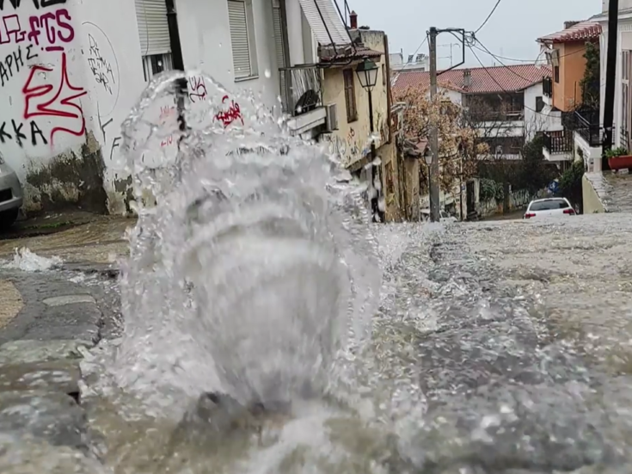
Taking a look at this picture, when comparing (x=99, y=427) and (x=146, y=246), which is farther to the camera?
(x=146, y=246)

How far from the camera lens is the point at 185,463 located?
8.24 feet

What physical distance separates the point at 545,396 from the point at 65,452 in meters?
1.76

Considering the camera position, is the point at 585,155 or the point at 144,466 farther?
the point at 585,155

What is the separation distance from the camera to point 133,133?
884cm

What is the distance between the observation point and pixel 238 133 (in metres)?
5.99

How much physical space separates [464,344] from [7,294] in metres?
3.01

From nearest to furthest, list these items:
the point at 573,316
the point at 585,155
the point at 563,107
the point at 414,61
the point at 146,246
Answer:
1. the point at 573,316
2. the point at 146,246
3. the point at 585,155
4. the point at 563,107
5. the point at 414,61

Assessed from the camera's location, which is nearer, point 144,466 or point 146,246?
point 144,466

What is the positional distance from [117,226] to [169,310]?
178 inches

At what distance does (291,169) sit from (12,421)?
7.08 feet

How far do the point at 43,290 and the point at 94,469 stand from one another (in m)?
2.73

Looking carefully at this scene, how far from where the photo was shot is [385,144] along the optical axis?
72.7 feet

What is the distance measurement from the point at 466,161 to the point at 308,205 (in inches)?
1263

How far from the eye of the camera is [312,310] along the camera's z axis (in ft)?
11.3

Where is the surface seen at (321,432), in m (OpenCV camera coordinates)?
(0.02, 0.70, 2.69)

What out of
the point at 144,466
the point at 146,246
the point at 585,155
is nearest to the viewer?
the point at 144,466

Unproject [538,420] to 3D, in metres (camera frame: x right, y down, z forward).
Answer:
(0.78, 0.65, 2.67)

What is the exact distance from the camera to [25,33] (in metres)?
8.72

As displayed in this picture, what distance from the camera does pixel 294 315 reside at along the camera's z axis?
3.34 meters

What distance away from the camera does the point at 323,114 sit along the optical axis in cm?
1541

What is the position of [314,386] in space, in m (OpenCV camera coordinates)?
(-0.01, 0.61, 3.08)

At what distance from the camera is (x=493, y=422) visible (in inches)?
106
